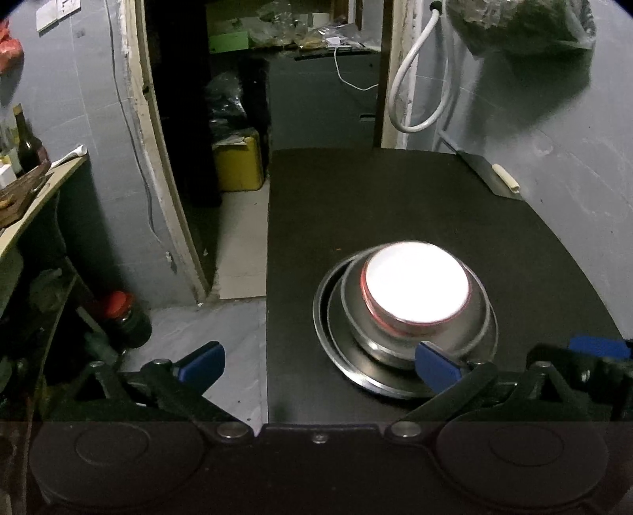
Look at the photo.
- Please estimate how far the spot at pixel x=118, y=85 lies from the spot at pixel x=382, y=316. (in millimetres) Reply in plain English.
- ~875 mm
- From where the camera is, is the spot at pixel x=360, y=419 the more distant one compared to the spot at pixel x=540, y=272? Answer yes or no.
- no
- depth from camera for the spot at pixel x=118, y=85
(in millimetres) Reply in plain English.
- It's roughly 546 mm from the lens.
